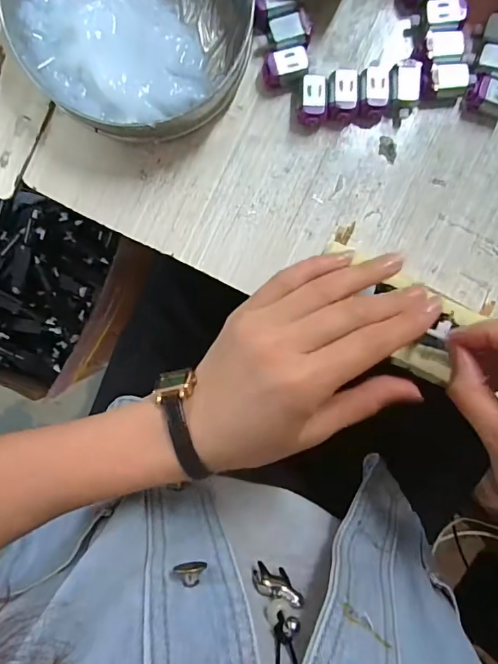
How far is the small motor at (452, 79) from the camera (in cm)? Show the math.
Edge pixels: (430, 78), (470, 78)
Physical size ~ 2.6 cm
Size in the image = 470 - 430 = 40 px
Focal length ~ 460 px
Distance from the camera = focal length * physical size / size in the image = 460 * 2.6 / 40 = 29.9 cm
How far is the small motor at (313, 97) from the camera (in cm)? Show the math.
Edge pixels: (314, 74), (311, 126)
Physical size ~ 3.3 cm
Size in the image = sqrt((314 - 311)**2 + (126 - 74)**2) = 52 px
Distance from the camera = focal length * physical size / size in the image = 460 * 3.3 / 52 = 29.2 cm
